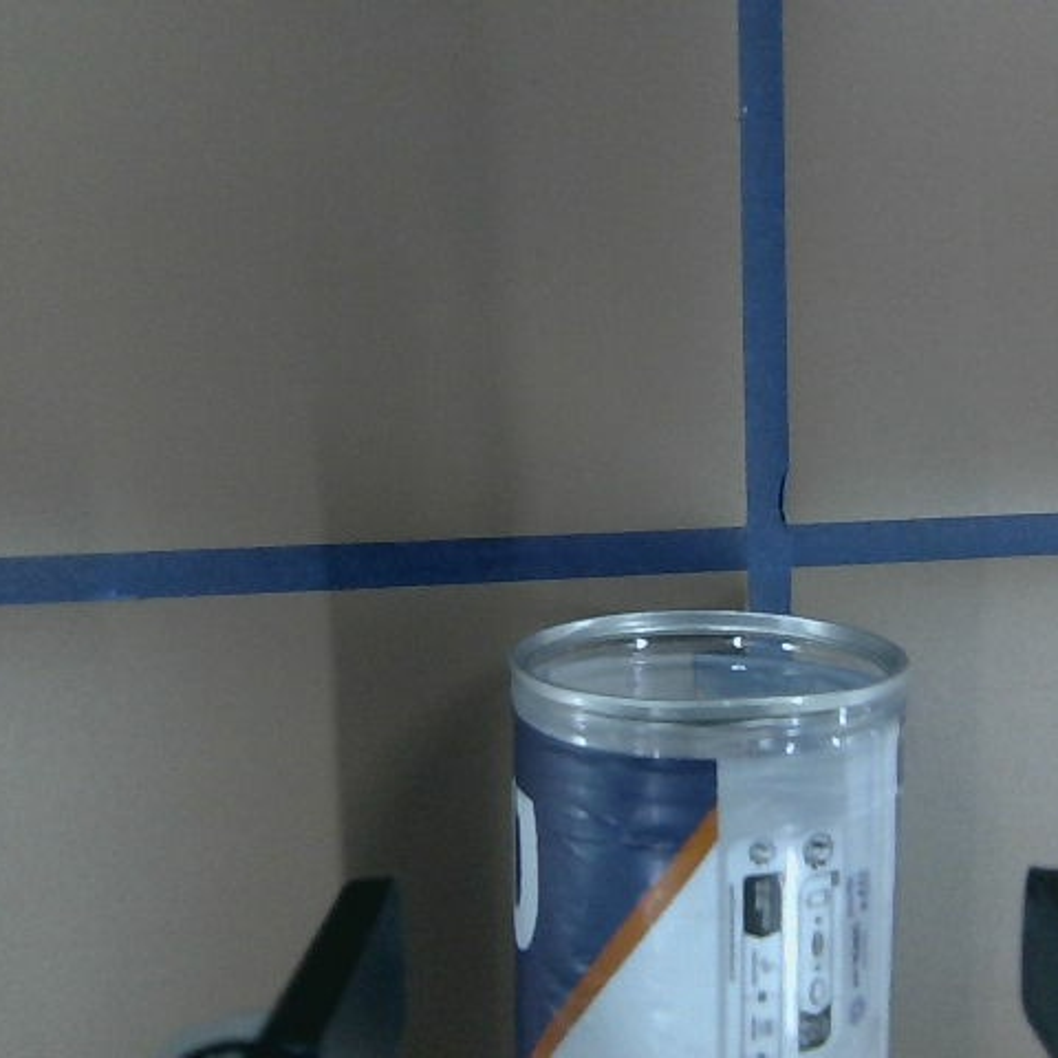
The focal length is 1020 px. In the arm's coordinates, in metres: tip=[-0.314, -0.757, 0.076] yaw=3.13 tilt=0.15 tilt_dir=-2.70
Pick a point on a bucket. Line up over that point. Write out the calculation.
Bucket: pixel (708, 750)
Spot straight below the gripper: (695, 884)
Error right in the picture ≈ 0.003 m
Error up in the picture ≈ 0.023 m
Picture right, in the arm's axes = (cos(yaw), sin(yaw)) = (cos(3.13), sin(3.13)) = (-1.000, 0.012)
Picture up, in the arm's axes = (-sin(yaw), cos(yaw)) = (-0.012, -1.000)
Move = error right × picture right + error up × picture up = 0.003 × (-1.000, 0.012) + 0.023 × (-0.012, -1.000) = (-0.003, -0.023) m
New position = tip + move = (-0.314, -0.757) + (-0.003, -0.023) = (-0.317, -0.780) m
Distance to move = √((-0.003)² + (-0.023)²) = 0.023 m
Already lined up (within 0.02 m)? 0.023 ≥ 0.02, so no
